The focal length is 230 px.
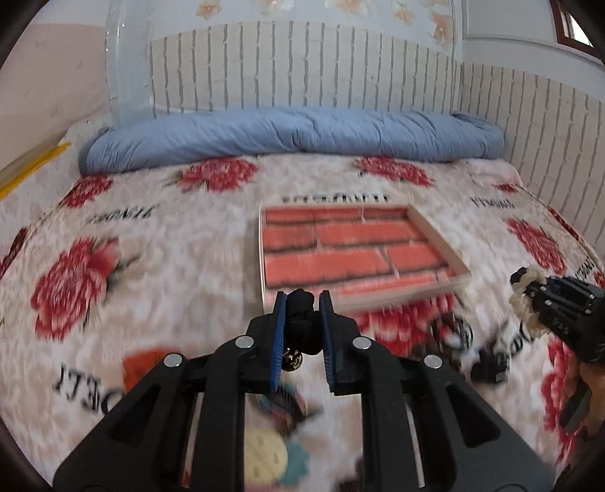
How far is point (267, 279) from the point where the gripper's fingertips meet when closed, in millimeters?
204

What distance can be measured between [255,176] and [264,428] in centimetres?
59.6

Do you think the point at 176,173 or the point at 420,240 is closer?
the point at 420,240

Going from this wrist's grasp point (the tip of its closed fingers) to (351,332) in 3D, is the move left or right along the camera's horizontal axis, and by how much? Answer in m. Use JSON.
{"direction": "right", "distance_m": 0.020}

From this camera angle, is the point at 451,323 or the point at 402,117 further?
the point at 402,117

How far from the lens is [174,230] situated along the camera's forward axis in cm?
41.5

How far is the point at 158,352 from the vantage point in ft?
0.64

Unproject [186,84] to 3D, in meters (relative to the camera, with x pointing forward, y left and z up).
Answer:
(0.879, 0.589, 0.795)

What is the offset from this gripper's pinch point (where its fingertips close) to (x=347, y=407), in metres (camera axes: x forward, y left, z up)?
(0.062, -0.046, -0.136)

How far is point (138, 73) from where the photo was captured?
2.454 feet

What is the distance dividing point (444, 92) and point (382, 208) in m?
1.26

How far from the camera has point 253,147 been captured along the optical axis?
753 mm

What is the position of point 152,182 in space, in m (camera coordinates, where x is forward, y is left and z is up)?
(0.614, 0.474, 0.187)

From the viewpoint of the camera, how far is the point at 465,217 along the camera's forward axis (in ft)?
1.65

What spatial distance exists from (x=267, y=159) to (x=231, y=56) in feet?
2.21

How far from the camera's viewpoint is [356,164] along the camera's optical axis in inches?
29.25

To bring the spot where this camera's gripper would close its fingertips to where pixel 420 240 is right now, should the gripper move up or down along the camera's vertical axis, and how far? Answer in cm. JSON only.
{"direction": "up", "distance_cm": 3.5}

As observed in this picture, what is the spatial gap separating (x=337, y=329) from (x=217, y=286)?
0.858 feet

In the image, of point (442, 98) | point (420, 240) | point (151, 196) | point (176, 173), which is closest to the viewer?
point (420, 240)

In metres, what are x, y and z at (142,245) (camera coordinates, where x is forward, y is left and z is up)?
(0.373, 0.307, -0.007)

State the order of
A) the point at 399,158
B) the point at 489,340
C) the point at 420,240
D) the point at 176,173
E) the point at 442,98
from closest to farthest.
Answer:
the point at 489,340 < the point at 420,240 < the point at 176,173 < the point at 399,158 < the point at 442,98

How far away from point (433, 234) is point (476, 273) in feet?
0.39

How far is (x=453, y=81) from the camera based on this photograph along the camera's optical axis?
993 mm

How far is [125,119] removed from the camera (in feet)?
2.84

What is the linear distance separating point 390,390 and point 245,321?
0.812 ft

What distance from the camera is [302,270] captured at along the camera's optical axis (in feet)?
1.14

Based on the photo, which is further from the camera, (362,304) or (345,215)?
(345,215)
